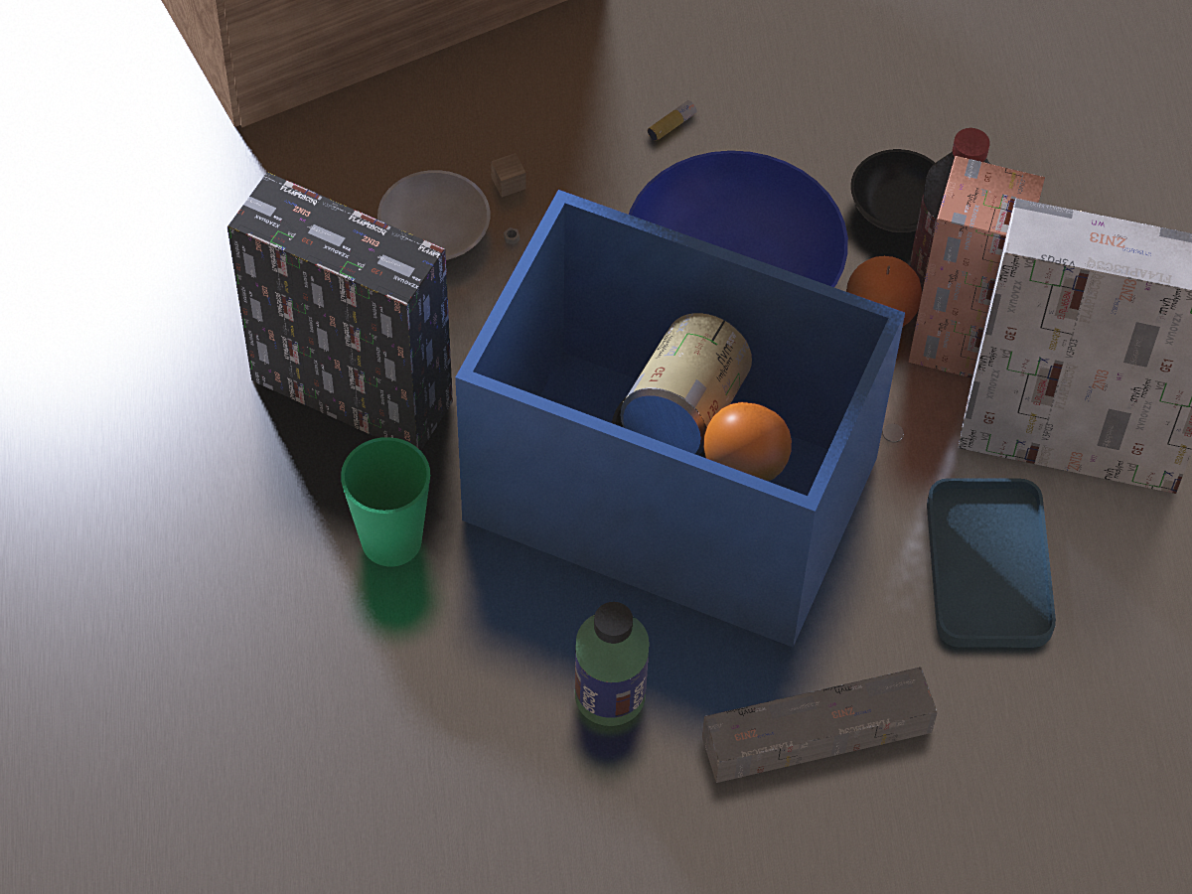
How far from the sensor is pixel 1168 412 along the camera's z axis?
228.4cm

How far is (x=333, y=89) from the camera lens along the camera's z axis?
2.596m

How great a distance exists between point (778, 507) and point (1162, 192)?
0.635 meters

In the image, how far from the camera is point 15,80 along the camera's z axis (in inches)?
102.33

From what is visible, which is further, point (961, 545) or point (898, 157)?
point (898, 157)

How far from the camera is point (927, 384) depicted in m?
2.436

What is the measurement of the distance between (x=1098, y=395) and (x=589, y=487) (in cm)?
42.9

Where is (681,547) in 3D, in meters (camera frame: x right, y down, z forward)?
(0.069, 0.081, 2.239)

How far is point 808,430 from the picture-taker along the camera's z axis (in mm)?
2385

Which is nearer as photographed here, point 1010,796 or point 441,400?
point 1010,796

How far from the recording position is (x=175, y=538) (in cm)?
234.2

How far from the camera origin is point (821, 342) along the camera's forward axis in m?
2.270

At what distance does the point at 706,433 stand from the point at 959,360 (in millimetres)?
344

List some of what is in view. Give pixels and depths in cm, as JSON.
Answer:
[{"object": "bowl", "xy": [437, 210], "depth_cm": 252.3}]

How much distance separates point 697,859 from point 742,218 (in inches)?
24.64

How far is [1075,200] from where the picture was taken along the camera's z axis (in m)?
2.546

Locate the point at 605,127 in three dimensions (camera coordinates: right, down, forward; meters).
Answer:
(0.009, -0.296, 2.581)

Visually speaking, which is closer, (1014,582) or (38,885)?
(38,885)
